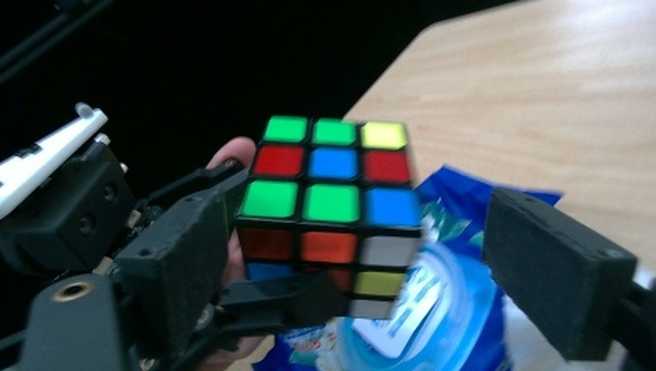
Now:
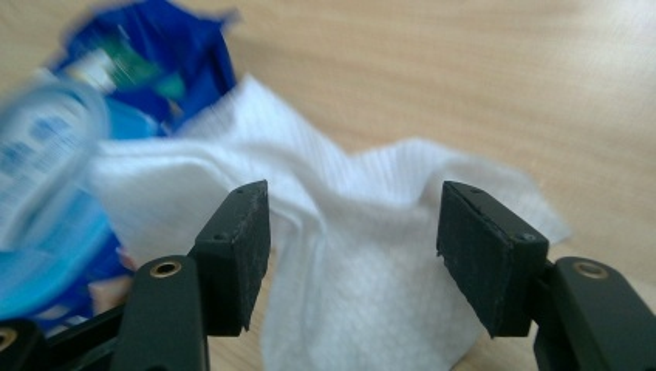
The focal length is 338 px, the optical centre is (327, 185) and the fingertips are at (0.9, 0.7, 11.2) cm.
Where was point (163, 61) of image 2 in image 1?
[472, 219]
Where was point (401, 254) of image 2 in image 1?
out of view
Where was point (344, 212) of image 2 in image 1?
out of view
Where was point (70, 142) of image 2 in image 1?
[434, 284]
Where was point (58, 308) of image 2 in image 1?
out of view
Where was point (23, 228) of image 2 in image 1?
[407, 342]
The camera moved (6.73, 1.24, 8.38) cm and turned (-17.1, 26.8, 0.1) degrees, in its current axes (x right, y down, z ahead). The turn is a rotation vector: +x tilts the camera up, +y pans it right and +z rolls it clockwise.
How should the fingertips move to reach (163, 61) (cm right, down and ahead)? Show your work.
Same point in image 1: (472, 219)
Lens distortion: small
With the camera's turn undone = (472, 219) rotated by (17.1, -26.8, -0.1) degrees = (306, 116)
Shift in x = 306 - 163 = 143 px
Pixels from centre = 306 - 327 = -21 px
Depth = (focal length * move right - pixels from centre * move ahead) / shift = (338 * 6.73 - (-21) * 8.38) / 143 = (2274.74 - (-175.98)) / 143 = 2450.72 / 143 = 17.1 cm
Right of the camera ~ -8.4 cm
Down from the camera ~ -6.4 cm
From the fingertips = (right, down, depth) - fingertips = (-8.4, -6.4, 17.1) - (0.9, 0.7, 11.2) = (-9.3, -7.1, 5.9) cm
Would the fingertips close on that exact spot? no
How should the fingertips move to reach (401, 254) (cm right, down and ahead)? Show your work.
Same point in image 1: out of view, so can't triangulate
Estimated depth ~ 10.3 cm
Right of the camera = (x - centre x) * depth / focal length = (401 - 327) * 10.3 / 338 = 2.3 cm
Down from the camera = (y - centre y) * depth / focal length = (254 - 185) * 10.3 / 338 = 2.1 cm
From the fingertips = (right, down, depth) - fingertips = (2.3, 2.1, 10.3) - (0.9, 0.7, 11.2) = (1.4, 1.4, -0.9) cm
Would the fingertips close on that exact spot? maybe
